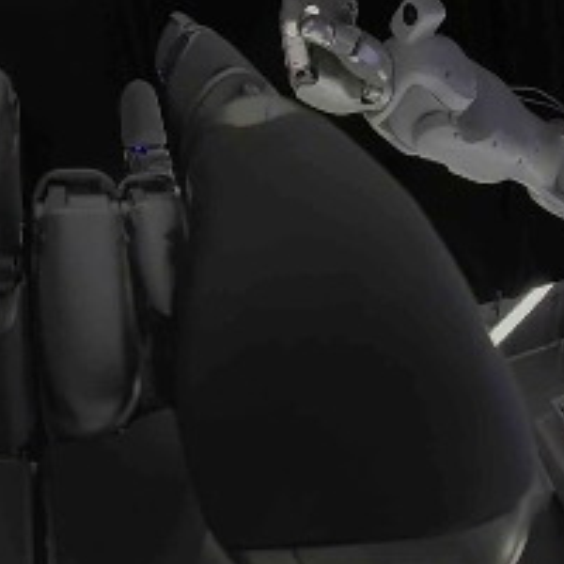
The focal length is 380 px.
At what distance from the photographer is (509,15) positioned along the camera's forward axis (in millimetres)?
1022

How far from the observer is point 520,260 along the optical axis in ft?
4.249

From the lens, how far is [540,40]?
3.505 feet

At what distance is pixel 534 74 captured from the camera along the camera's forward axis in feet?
3.632

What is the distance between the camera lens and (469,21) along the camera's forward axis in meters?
1.009

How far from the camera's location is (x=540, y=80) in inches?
43.85

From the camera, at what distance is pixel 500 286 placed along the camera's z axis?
1.317 meters

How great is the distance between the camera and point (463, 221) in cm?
119.9
